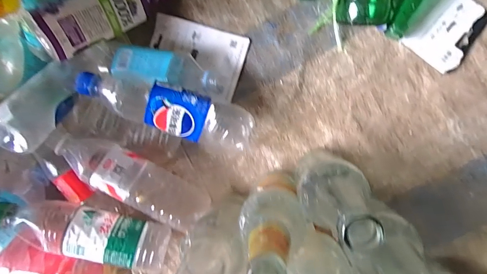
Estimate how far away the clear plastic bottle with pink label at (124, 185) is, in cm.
42.3
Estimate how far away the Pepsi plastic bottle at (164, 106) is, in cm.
42.3
